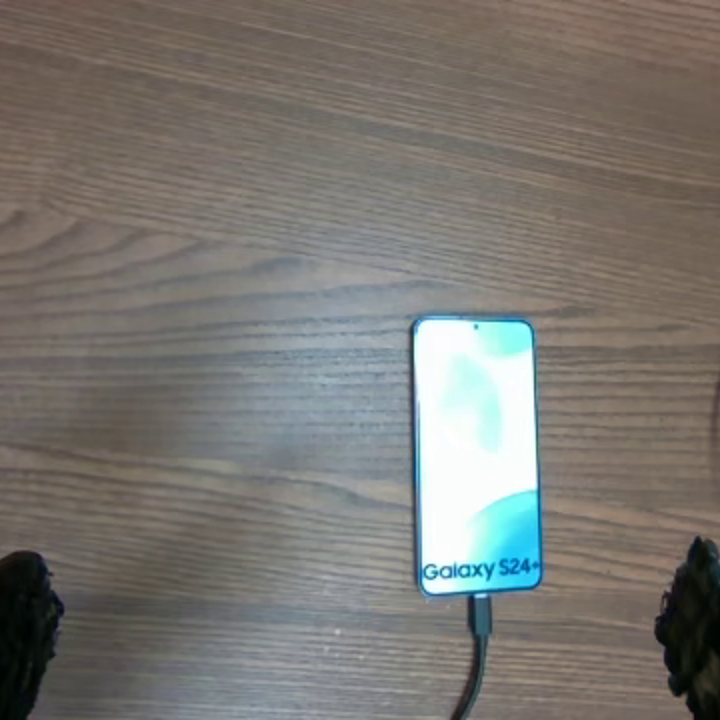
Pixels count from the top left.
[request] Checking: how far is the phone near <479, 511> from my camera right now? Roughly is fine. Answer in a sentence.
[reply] From where the picture was taken, the phone near <479, 511> is about 37 centimetres away.
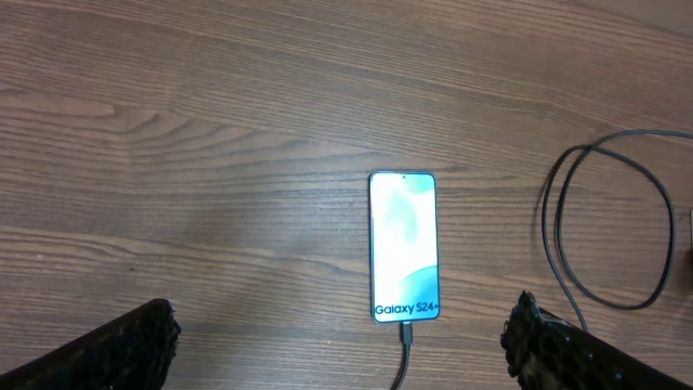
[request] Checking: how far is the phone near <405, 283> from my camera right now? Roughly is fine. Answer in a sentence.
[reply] From where the picture was taken, the phone near <405, 283> is about 37 centimetres away.
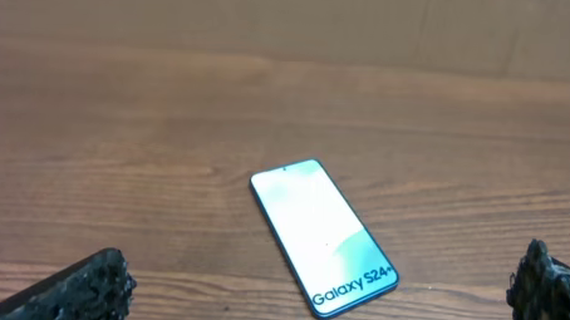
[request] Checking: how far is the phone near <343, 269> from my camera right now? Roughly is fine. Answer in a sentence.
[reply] From where the picture was taken, the phone near <343, 269> is about 32 centimetres away.
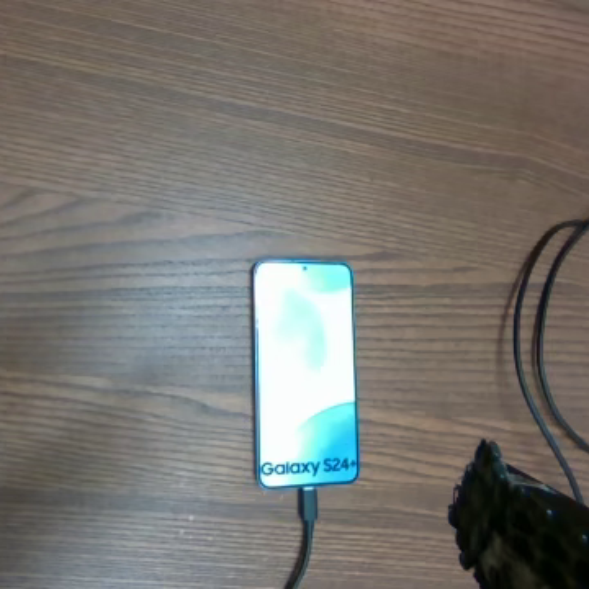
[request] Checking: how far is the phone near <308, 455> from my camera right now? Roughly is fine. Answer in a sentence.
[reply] From where the picture was taken, the phone near <308, 455> is about 37 centimetres away.
